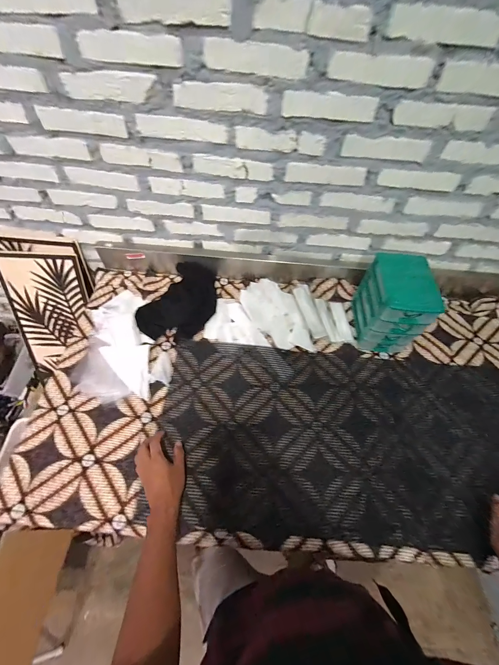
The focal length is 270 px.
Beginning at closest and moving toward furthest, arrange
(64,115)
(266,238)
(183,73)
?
(183,73), (64,115), (266,238)

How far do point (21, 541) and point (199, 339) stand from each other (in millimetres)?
660

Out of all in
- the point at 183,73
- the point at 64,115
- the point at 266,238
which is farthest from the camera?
the point at 266,238

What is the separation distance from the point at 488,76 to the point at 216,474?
958 millimetres

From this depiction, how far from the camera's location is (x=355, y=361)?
2.633 ft

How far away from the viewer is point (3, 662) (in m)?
0.619

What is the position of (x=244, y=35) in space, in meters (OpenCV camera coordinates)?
(-0.009, -0.524, 0.484)

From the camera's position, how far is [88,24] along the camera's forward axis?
19.21 inches

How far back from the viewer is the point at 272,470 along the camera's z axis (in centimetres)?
63.4

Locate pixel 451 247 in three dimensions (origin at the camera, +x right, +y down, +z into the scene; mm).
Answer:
(629, -265, 851)

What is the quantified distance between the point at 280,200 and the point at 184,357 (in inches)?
20.00

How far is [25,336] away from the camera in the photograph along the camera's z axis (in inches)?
43.95

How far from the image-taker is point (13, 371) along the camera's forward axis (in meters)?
1.304

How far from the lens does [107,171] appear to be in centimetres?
71.3

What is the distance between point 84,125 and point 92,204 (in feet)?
0.695

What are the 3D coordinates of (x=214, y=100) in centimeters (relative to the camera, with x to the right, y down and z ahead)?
(-7.2, -47.9, 56.5)

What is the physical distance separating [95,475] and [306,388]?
21.44 inches

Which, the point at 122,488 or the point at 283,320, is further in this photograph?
the point at 283,320

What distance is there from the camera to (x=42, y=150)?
0.685 meters

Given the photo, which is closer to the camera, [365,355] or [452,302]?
[365,355]

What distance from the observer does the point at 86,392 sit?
2.342ft

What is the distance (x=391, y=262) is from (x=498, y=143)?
0.318 m
